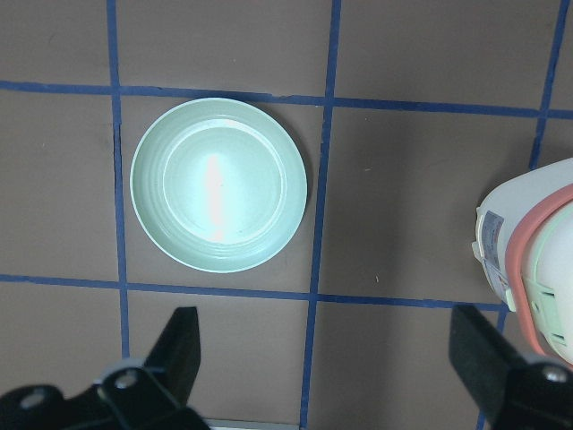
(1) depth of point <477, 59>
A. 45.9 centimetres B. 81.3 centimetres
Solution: A. 45.9 centimetres
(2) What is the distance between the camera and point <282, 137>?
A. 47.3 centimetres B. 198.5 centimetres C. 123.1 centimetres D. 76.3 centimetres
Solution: A. 47.3 centimetres
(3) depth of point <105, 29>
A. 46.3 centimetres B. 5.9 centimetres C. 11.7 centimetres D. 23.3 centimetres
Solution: A. 46.3 centimetres
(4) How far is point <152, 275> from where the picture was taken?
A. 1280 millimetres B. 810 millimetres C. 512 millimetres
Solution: C. 512 millimetres
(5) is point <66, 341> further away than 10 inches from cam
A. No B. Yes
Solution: B. Yes
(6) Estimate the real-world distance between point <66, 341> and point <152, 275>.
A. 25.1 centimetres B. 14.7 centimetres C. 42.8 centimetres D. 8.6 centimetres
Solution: B. 14.7 centimetres
